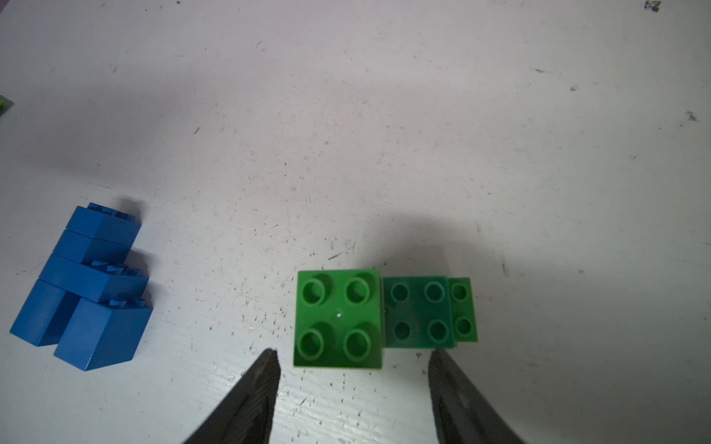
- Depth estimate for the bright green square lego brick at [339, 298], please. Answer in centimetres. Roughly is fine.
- Roughly 9 centimetres from the viewpoint.
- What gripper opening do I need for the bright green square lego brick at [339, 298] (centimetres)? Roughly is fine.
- 3 centimetres, roughly.
